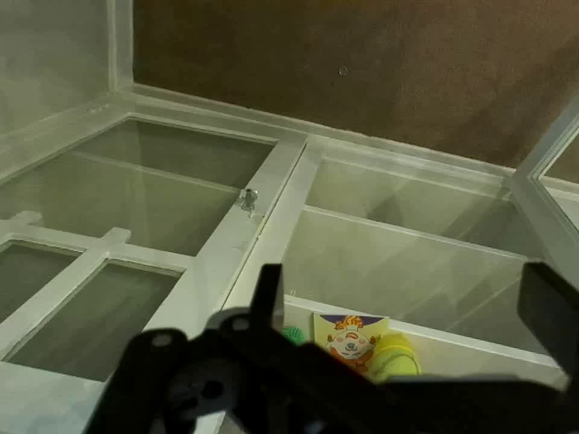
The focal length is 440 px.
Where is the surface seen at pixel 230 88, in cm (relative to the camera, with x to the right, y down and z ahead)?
(-15.5, -33.7, 118.1)

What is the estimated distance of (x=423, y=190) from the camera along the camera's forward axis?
3.532 ft

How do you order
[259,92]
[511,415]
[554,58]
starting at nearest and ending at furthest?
[511,415]
[554,58]
[259,92]

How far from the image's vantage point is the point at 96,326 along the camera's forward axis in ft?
1.623

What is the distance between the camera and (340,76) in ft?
3.602

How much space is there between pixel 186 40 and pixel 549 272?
1.154 m

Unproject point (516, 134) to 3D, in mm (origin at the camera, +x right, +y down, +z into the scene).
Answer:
(572, -208, 1079)

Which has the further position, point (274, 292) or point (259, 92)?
point (259, 92)

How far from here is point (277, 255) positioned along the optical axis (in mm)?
654

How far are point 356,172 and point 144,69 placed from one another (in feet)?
2.056

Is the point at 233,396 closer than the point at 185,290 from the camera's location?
Yes

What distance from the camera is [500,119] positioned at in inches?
42.04

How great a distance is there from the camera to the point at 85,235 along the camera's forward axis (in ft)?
2.188

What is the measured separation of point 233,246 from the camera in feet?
2.051

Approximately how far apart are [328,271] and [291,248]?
0.300 ft

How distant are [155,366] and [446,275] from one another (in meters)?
0.839

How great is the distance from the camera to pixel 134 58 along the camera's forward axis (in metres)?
1.191
